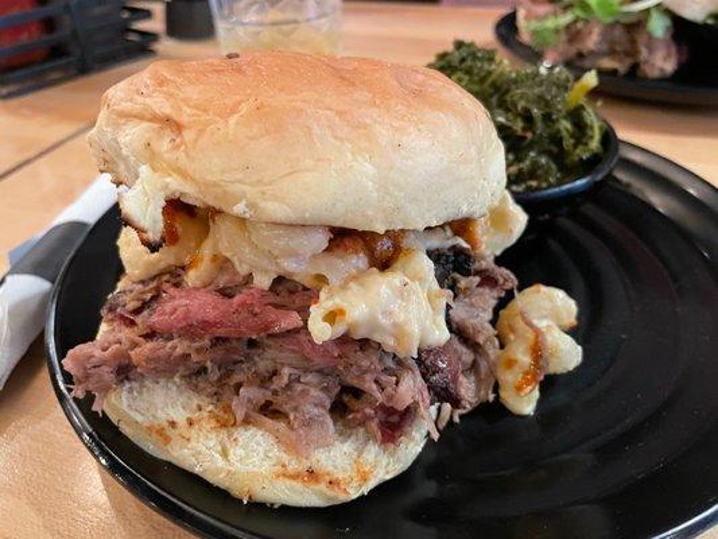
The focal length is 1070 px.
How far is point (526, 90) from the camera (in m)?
0.434
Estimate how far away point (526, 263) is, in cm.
38.9
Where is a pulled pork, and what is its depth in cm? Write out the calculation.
Position in the image: (286, 353)
Edge pixels: (72, 349), (492, 357)
Size in the image = √((492 - 72)² + (357 - 349)²) = 420 px
Physical size ≈ 11.7 cm
Distance = focal length · physical size / size in the image = 1070 · 11.7 / 420 = 29.8 cm
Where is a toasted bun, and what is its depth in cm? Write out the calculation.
Position in the image: (307, 140)
Edge pixels: (97, 120), (501, 161)
Size in the image = √((501 - 97)² + (161 - 120)²) = 406 px
Physical size ≈ 10.9 cm
Distance = focal length · physical size / size in the image = 1070 · 10.9 / 406 = 28.7 cm
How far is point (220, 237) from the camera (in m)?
0.294
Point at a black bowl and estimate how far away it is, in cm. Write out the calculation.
Position in the image: (577, 183)
Edge pixels: (528, 209), (617, 148)
Size in the image = √((617 - 528)² + (209 - 148)²) = 108 px
Physical size ≈ 3.9 cm
Distance = focal length · physical size / size in the image = 1070 · 3.9 / 108 = 38.6 cm
